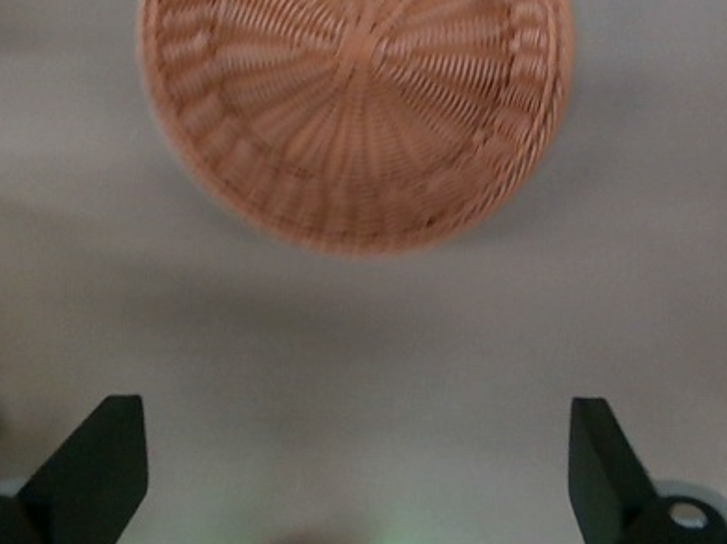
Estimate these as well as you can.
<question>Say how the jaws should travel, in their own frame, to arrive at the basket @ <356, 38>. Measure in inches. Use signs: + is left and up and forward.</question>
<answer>1.2, 3.6, 15.3</answer>
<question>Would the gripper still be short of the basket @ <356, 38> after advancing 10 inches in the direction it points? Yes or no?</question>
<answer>yes</answer>
